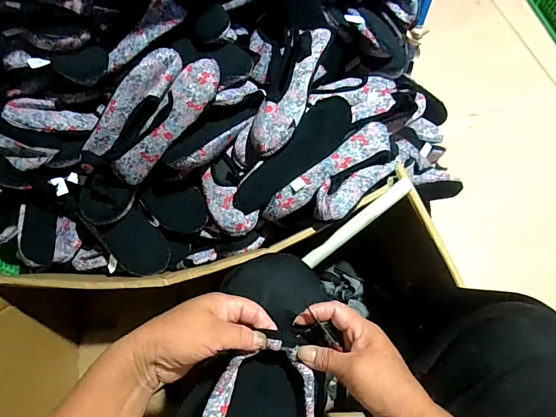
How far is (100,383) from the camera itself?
0.302 meters

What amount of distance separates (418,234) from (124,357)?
485mm

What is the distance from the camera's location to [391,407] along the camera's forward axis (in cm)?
32.0

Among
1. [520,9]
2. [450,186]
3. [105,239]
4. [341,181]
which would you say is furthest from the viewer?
[520,9]

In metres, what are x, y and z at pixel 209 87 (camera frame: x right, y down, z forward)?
(-0.115, -0.201, 0.605)

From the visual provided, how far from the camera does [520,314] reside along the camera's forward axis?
372mm

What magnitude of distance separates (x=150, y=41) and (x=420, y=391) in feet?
2.241

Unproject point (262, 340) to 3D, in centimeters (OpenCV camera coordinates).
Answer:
(-1.5, 12.8, 35.5)

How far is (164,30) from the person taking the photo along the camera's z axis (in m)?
0.672

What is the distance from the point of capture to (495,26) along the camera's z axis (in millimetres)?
1284

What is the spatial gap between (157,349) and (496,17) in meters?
1.552

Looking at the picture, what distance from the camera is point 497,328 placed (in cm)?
37.9

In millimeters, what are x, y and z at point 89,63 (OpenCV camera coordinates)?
(-356, -273, 676)

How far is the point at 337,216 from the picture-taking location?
577 mm

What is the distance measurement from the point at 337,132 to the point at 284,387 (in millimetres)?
470

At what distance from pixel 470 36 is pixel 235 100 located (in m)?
1.030

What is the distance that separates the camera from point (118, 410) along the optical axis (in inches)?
12.01

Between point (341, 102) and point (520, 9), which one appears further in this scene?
point (520, 9)

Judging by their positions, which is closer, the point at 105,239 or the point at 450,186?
the point at 105,239

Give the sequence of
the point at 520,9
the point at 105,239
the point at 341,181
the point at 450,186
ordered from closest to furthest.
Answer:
the point at 341,181, the point at 105,239, the point at 450,186, the point at 520,9

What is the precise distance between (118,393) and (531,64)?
140.8cm

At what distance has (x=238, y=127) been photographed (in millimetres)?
683

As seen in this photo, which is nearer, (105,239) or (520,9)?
(105,239)
